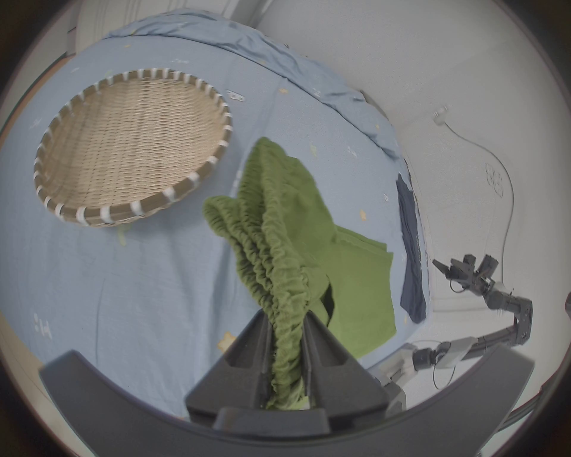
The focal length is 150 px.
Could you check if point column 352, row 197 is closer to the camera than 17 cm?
No.
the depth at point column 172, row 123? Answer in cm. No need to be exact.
Around 19 cm.
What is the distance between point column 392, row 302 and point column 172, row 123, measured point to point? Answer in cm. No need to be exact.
Around 71 cm.
